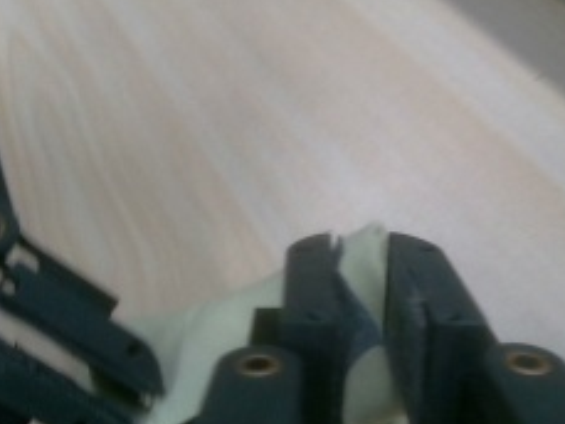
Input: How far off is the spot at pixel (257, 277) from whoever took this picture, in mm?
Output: 158 millimetres
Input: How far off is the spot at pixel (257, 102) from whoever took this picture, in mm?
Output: 198 millimetres
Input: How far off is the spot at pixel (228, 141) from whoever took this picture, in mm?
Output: 190 millimetres
